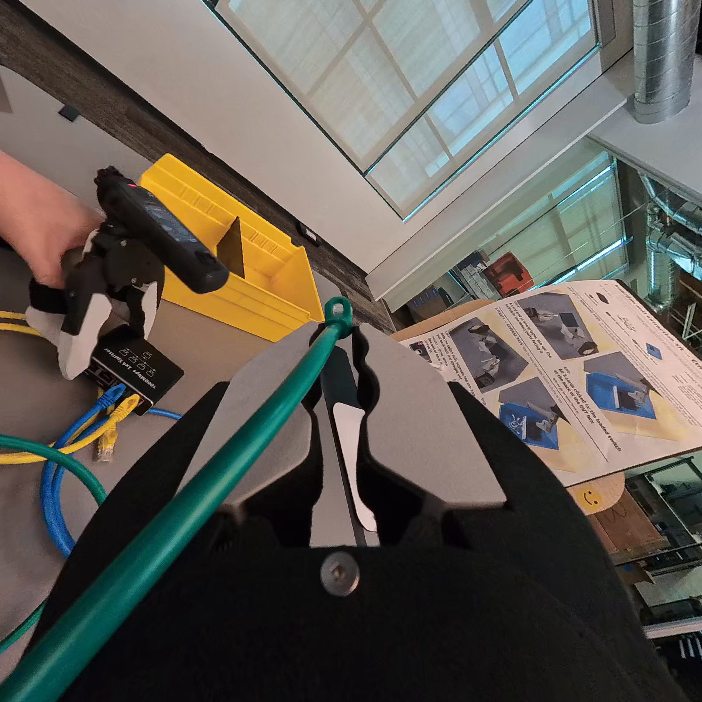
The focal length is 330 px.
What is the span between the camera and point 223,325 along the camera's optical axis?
20.56 inches

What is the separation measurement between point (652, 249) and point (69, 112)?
18.004 feet

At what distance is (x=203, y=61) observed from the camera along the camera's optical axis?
83.08 inches

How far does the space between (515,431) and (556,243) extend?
5086 millimetres

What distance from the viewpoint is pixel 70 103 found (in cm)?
166.9

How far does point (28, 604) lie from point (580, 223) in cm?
551.4

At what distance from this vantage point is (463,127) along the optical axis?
2987mm

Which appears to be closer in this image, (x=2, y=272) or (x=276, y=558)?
(x=276, y=558)

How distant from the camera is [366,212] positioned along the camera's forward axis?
10.851 ft

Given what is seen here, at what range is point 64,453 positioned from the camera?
0.801 feet

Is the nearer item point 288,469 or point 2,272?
point 288,469

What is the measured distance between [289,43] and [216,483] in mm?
3066

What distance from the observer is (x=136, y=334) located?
35.7cm

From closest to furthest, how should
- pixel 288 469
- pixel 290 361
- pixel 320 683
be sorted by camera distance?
pixel 320 683 < pixel 288 469 < pixel 290 361

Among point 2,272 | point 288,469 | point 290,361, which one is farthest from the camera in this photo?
point 2,272

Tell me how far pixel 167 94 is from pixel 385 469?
9.946ft

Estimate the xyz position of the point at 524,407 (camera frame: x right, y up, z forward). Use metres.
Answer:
(0.239, -0.078, 0.460)

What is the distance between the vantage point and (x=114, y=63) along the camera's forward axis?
1.999 m

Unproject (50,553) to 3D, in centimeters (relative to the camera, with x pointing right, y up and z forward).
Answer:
(-22.5, -15.2, 24.5)

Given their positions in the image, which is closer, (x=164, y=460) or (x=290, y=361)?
(x=164, y=460)

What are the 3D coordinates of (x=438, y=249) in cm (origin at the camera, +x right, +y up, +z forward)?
(90.9, 105.0, 340.7)

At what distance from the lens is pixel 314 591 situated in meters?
0.049

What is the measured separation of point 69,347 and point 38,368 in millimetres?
57
